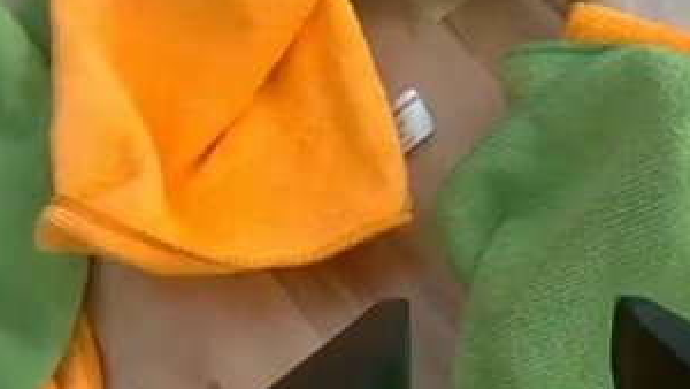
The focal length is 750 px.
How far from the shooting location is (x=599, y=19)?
0.29 m

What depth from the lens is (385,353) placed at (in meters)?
0.08

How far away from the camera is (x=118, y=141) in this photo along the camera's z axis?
12.47 inches

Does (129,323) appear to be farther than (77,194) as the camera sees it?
Yes

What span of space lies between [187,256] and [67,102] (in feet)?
0.31

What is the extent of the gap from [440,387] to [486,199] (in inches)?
3.06

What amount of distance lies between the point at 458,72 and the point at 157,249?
15.4cm

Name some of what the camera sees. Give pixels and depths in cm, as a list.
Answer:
- crumpled green cloth (679, 247): 21.5 cm

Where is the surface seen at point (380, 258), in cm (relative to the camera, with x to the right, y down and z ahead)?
(1.6, 2.8, 32.0)

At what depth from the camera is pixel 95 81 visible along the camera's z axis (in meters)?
0.33

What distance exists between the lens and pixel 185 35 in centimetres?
34.5

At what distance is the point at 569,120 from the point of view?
0.27 m

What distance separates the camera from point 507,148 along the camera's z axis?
28.4 cm

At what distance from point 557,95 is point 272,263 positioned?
4.94 inches

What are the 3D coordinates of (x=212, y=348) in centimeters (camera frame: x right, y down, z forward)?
(-5.4, 6.5, 32.4)

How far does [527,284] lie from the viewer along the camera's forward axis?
24.1cm

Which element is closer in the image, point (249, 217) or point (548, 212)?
point (548, 212)

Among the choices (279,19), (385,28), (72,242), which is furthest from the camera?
(385,28)
